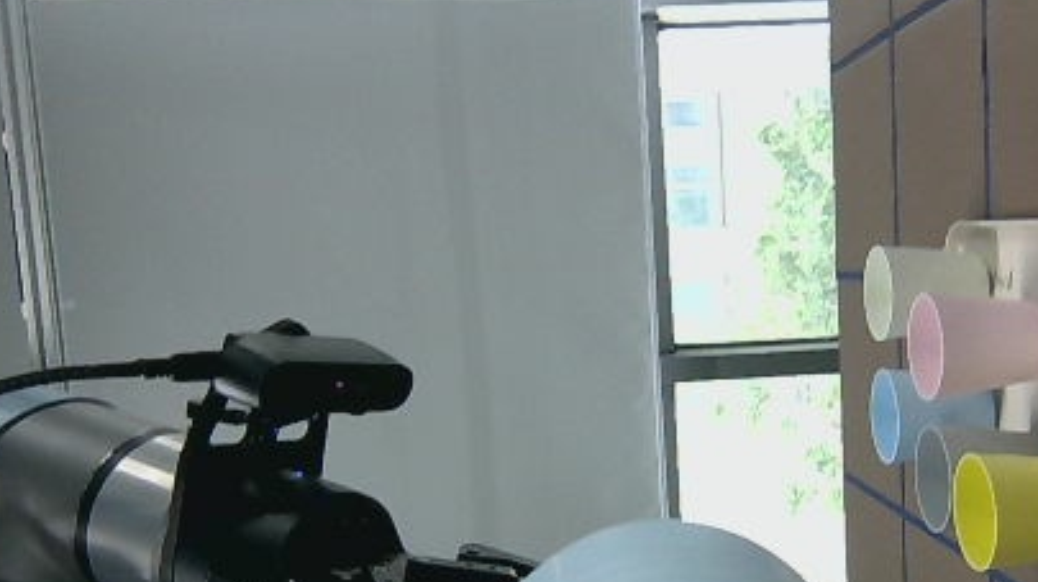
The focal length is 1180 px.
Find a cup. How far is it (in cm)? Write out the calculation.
Position in the image: (1023, 511)
Edges: (1035, 457), (1035, 560)
Size in the image = 560 − 457 = 103 px
Actual size ≈ 6.5 cm
Distance = focal length × actual size / size in the image = 1180 × 6.5 / 103 = 74.5 cm
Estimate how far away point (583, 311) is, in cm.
248.6
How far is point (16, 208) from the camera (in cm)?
129.7
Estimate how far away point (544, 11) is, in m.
2.37
